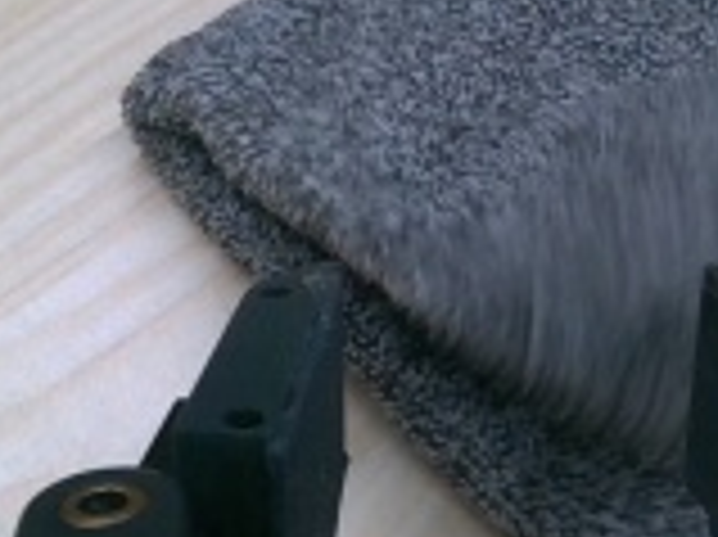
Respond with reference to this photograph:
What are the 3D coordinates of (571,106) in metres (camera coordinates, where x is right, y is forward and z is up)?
(0.040, 0.180, 0.030)

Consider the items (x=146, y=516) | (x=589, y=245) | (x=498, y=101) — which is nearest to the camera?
(x=146, y=516)

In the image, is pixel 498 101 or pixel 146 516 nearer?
pixel 146 516

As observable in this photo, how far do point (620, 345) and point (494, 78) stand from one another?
0.059 meters

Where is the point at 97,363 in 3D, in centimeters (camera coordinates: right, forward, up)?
(-4.4, 17.1, -1.6)

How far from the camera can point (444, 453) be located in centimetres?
15.8

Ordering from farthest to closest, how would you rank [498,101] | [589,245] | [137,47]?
[137,47] > [498,101] > [589,245]

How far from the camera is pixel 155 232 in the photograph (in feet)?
0.616

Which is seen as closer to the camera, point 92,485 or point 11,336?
point 92,485

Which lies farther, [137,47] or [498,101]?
[137,47]

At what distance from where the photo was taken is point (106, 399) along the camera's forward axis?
0.167 m

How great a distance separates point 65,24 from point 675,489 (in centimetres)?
15.7

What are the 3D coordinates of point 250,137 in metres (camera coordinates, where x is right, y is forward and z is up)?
(-0.018, 0.175, 0.023)

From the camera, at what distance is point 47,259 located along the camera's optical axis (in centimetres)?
18.2

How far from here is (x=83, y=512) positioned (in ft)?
0.237

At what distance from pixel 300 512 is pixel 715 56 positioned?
14.7cm

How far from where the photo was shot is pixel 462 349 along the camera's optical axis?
156mm

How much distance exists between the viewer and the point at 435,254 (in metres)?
0.157

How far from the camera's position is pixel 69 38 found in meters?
0.216

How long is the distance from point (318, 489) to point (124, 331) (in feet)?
0.305

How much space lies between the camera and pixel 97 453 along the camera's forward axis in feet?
0.530

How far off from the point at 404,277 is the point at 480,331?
1.5 cm
